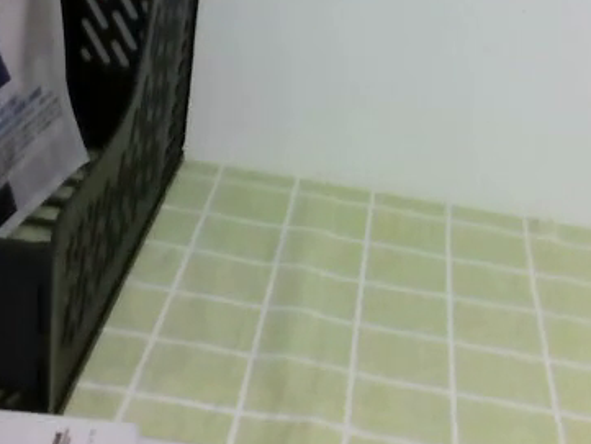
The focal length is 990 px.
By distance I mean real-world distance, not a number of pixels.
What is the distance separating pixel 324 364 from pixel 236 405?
5.4 cm

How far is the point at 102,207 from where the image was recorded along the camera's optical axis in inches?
16.60

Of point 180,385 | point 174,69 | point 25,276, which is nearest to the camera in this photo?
point 25,276

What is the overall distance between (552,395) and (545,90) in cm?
19.5

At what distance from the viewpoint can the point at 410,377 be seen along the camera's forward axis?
1.562ft

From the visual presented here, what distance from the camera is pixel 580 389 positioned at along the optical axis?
1.611 feet

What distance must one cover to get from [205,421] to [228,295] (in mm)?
93

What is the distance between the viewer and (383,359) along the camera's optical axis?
19.11 inches

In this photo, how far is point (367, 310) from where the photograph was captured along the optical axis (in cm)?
51.7

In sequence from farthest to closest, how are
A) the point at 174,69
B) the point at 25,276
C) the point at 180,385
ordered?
the point at 174,69 > the point at 180,385 > the point at 25,276

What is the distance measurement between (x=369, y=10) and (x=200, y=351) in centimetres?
23.0

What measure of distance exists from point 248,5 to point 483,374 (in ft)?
0.825

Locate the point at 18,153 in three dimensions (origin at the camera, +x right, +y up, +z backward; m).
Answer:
(-0.143, 0.036, -0.510)

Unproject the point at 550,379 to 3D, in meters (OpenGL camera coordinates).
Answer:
(0.125, -0.077, -0.494)

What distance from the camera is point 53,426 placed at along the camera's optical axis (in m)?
0.374

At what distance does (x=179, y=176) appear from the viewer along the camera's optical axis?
60.0 cm

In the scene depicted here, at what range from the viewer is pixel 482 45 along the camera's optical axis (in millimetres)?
578

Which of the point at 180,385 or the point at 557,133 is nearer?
the point at 180,385

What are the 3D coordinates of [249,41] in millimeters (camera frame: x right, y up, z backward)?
(-28, 108, -589)

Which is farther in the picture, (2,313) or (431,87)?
(431,87)

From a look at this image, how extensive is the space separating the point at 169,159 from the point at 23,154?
0.301 ft

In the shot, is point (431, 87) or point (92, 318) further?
point (431, 87)

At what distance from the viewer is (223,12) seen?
581mm
